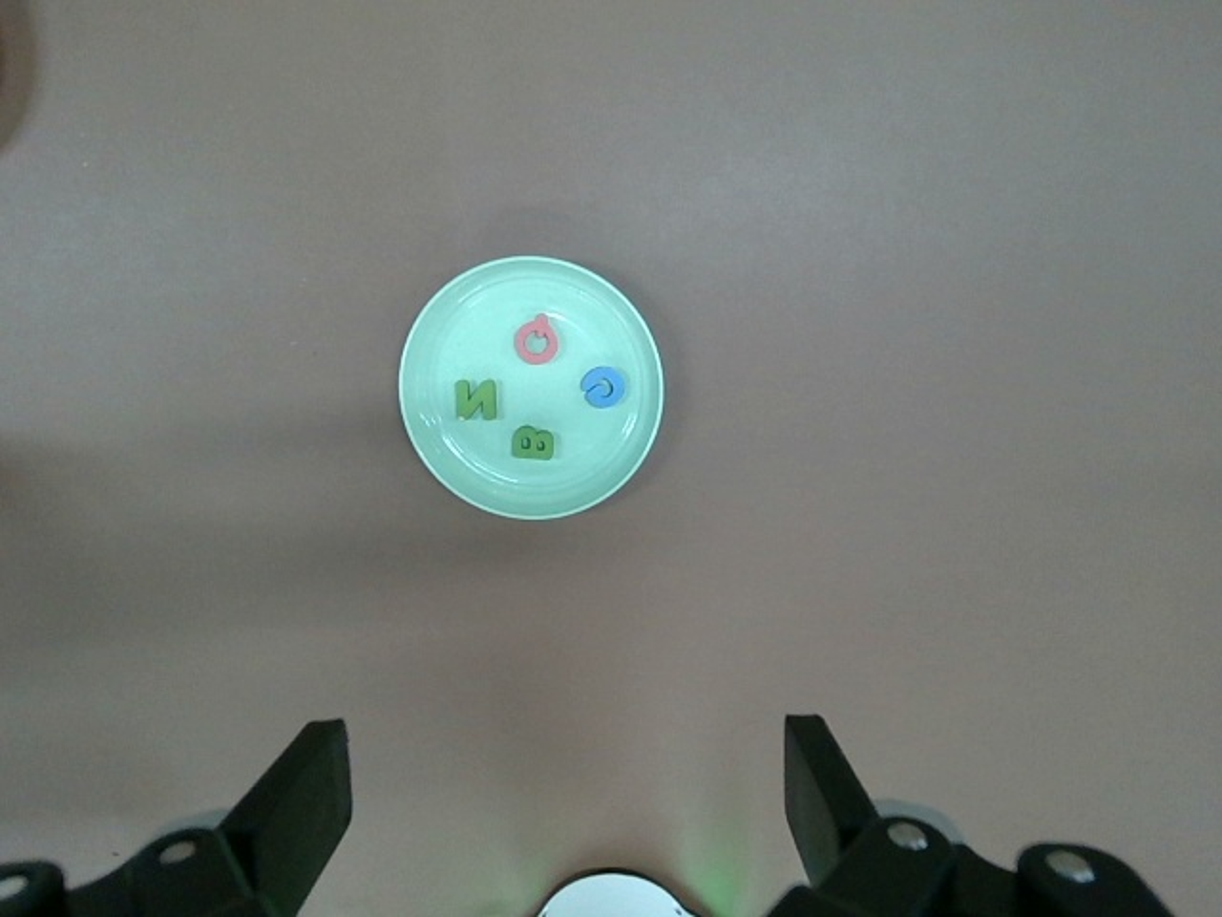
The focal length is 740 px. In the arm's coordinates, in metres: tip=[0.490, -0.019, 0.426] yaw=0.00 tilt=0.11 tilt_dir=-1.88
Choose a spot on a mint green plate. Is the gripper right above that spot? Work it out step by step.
Mint green plate: pixel (531, 363)
Going straight down, the gripper lands at: (613, 421)
Error right in the image ≈ -0.062 m
Error up in the image ≈ 0.045 m
Image right, in the arm's axes = (cos(yaw), sin(yaw)) = (cos(0.00), sin(0.00)) = (1.000, 0.000)
Image up, in the arm's axes = (-sin(yaw), cos(yaw)) = (0.000, 1.000)
Move = error right × image right + error up × image up = -0.062 × (1.000, 0.000) + 0.045 × (0.000, 1.000) = (-0.062, 0.045) m
Target = tip + move = (0.490, -0.019) + (-0.062, 0.045) = (0.428, 0.026) m
Length of the move = √((-0.062)² + 0.045²) = 0.077 m
Lined up (within 0.02 m)? 0.077 ≥ 0.02, so no
